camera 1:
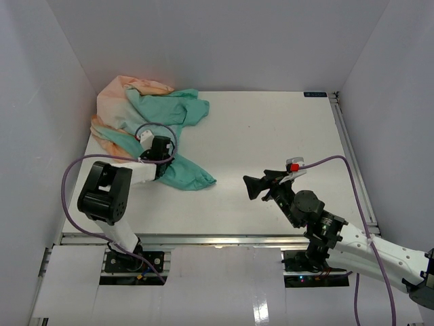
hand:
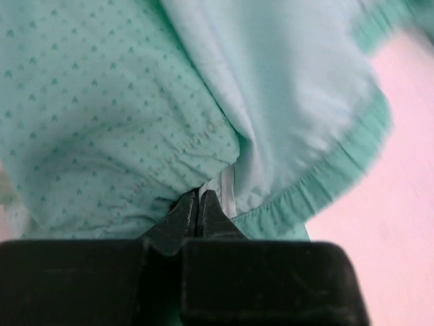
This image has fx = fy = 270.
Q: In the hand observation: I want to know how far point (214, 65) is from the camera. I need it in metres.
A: 0.131
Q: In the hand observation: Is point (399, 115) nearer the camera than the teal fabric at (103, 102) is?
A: No
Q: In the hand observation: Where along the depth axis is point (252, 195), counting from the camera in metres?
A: 0.146
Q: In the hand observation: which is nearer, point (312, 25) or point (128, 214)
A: point (128, 214)
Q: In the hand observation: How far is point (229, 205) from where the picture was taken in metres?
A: 0.142
